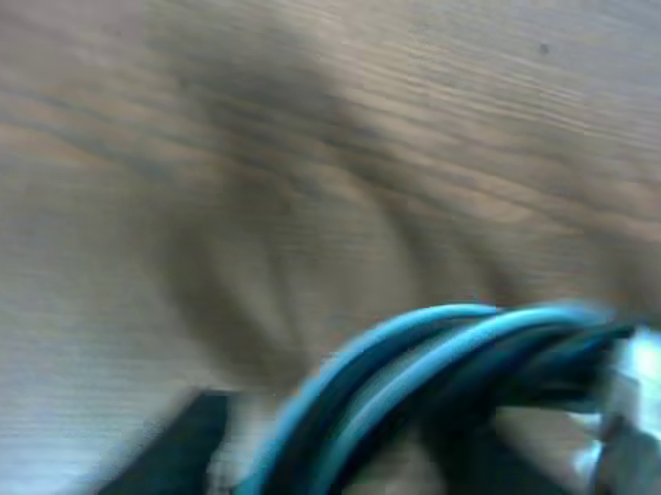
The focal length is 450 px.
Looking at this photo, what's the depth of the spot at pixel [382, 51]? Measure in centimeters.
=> About 28.1 centimeters.
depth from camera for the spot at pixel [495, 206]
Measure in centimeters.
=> About 28.9 centimeters.
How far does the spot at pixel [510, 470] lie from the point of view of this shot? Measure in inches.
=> About 2.3 inches.
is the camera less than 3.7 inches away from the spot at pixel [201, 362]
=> No.
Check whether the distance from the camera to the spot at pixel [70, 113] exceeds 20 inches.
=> No.
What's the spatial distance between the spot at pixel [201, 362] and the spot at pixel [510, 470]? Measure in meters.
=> About 0.173 meters.
